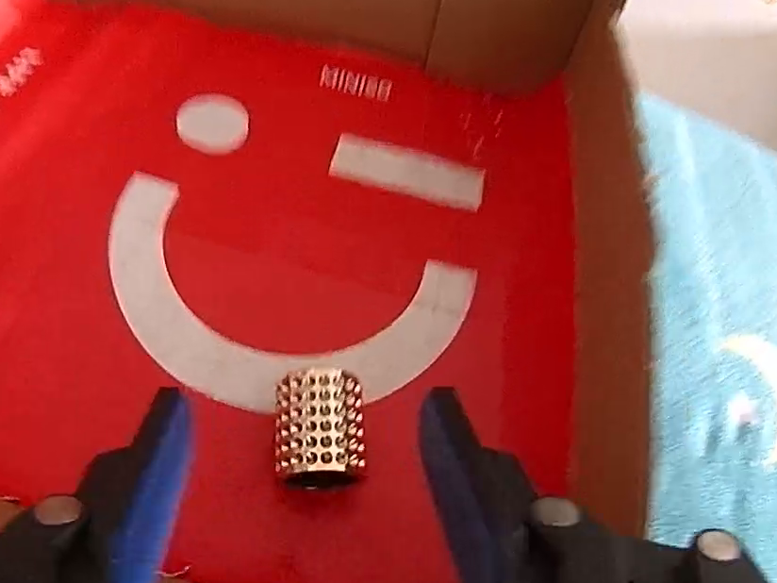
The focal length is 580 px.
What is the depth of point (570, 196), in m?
0.205
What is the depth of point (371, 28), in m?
0.274
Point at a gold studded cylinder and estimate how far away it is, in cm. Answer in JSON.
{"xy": [322, 428], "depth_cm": 14.9}
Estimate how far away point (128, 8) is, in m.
0.296
